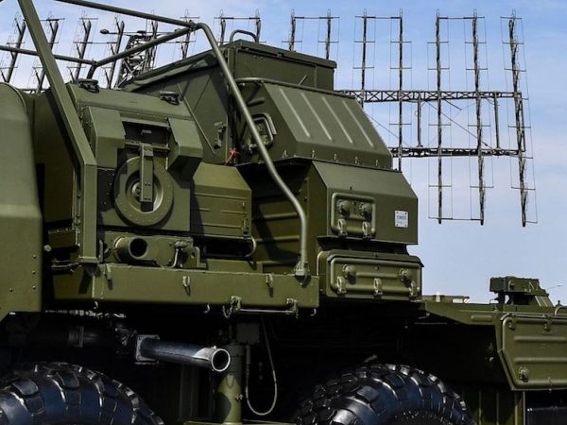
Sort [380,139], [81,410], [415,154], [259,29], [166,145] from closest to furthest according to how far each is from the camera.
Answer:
[81,410]
[166,145]
[380,139]
[259,29]
[415,154]

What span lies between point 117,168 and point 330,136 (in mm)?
1570

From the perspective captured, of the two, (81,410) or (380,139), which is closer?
(81,410)

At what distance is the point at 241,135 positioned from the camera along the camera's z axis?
7210 millimetres

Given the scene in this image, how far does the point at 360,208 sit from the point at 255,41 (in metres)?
1.26

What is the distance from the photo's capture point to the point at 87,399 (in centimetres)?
533

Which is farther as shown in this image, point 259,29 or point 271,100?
point 259,29

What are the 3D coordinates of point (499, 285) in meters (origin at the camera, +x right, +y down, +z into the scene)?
(1.47, 0.50, 8.22)

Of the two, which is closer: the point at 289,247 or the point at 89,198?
the point at 89,198

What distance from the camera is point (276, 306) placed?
6260mm

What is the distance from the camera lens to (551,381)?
25.2 ft

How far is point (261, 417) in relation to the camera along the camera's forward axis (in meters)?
7.41

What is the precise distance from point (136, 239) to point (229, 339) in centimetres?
86

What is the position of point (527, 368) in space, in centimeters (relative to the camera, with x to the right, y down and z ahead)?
(152, 98, 755)

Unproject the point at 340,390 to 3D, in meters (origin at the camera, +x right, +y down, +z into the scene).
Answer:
(0.31, 0.98, 6.60)

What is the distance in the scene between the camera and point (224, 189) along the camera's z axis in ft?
22.2

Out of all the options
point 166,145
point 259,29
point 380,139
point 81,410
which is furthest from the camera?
point 259,29

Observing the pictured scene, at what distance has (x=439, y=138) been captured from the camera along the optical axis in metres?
30.7

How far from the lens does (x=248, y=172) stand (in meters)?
7.14

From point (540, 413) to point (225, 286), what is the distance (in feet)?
8.97

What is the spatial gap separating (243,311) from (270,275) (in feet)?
0.77

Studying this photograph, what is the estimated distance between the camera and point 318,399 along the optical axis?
6.59 meters

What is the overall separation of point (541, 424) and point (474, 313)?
975 millimetres
